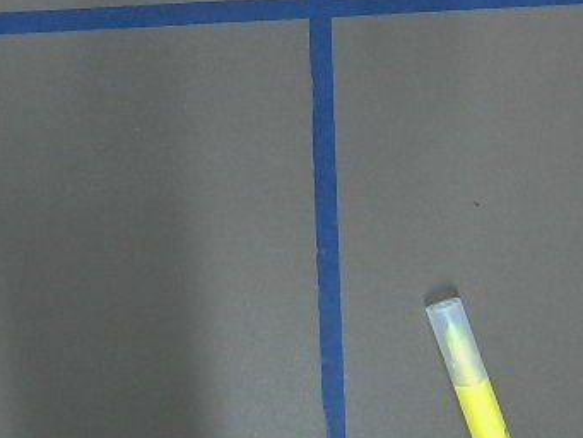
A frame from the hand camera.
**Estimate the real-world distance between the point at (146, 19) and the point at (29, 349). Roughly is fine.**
It's about 16 cm.

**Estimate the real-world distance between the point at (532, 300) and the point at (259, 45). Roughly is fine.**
It's about 17 cm.

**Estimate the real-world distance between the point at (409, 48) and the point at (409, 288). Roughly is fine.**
It's about 11 cm.

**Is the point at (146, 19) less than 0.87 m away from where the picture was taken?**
Yes

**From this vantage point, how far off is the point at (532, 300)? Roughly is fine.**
Maybe 37 cm.

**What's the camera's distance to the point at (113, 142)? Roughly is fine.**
It's about 35 cm away.

